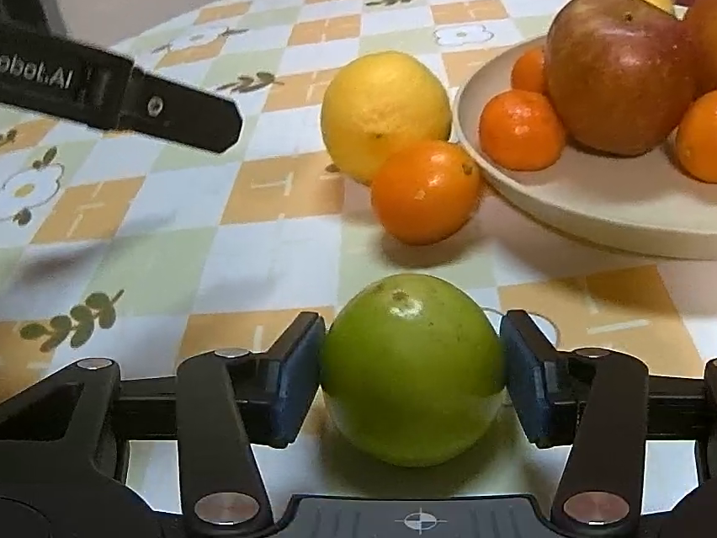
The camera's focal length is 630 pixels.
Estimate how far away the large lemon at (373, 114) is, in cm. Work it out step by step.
Actual span ≈ 5.3 cm
Opposite edges: (324, 143), (437, 78)
Span in the image = √((437 - 324)² + (143 - 78)²) = 130 px
Distance = focal length × actual span / span in the image = 630 × 5.3 / 130 = 25.7 cm
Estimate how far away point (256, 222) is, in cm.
26.4
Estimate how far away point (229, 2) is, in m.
0.601
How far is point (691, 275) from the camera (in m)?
0.198
